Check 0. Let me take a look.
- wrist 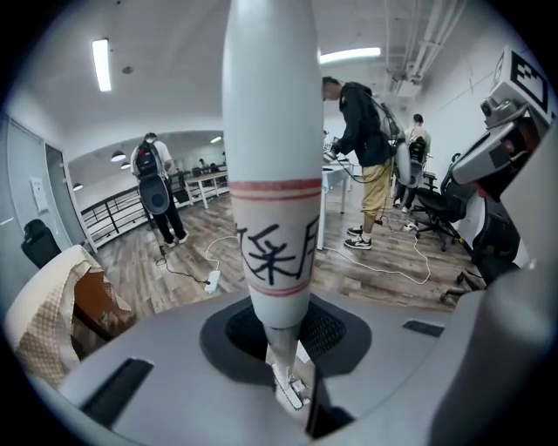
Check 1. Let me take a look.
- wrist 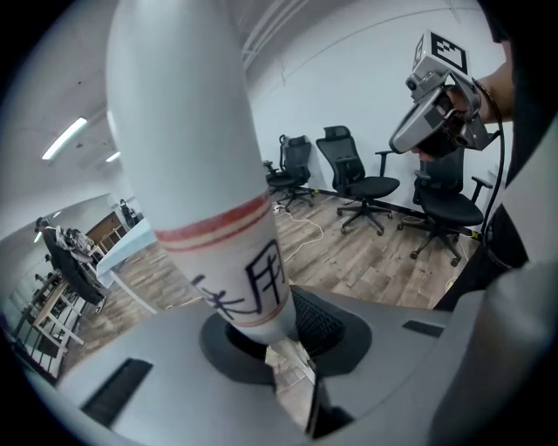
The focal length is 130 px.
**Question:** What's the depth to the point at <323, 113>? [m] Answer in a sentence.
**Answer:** Measured from the camera, the point at <323, 113> is 1.47 m away.

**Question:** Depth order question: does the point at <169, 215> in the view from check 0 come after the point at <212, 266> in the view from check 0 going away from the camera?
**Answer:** yes

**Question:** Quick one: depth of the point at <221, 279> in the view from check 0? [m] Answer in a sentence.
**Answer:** From where the picture was taken, the point at <221, 279> in the view from check 0 is about 1.08 m away.

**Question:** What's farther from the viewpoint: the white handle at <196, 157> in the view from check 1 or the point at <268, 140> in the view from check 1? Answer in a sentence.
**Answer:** Between the white handle at <196, 157> in the view from check 1 and the point at <268, 140> in the view from check 1, the one lying at greater depth is the point at <268, 140> in the view from check 1.

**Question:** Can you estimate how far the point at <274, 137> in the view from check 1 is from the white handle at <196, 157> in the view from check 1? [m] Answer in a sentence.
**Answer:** The distance of the white handle at <196, 157> in the view from check 1 from the point at <274, 137> in the view from check 1 is about 3.12 m.

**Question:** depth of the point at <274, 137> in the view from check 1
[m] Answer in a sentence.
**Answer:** As far as I can tell, the point at <274, 137> in the view from check 1 is 2.57 m from the camera.

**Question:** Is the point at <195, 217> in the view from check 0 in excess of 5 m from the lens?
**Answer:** no

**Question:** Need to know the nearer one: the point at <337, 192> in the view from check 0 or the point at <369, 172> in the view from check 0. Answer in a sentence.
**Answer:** Checking the point at <337, 192> in the view from check 0 against the point at <369, 172> in the view from check 0, the one with less depth is the point at <369, 172> in the view from check 0.

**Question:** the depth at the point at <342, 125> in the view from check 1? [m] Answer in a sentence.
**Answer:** The scene depth at the point at <342, 125> in the view from check 1 is 1.37 m.

